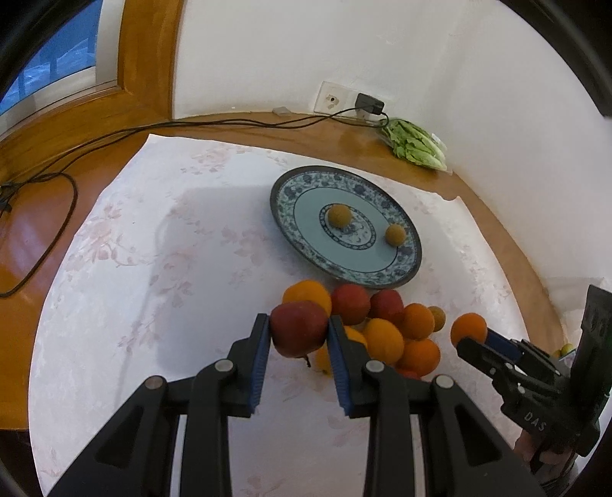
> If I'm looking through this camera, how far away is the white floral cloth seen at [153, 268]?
That's 163 mm.
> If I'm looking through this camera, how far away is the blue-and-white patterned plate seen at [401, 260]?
That's 232 mm.
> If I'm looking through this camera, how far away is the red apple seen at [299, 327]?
That's 106 mm.
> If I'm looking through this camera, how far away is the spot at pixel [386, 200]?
That's 283 mm.
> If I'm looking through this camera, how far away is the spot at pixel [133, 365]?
That's 118 mm.
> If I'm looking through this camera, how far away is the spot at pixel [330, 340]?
That's 106 mm.
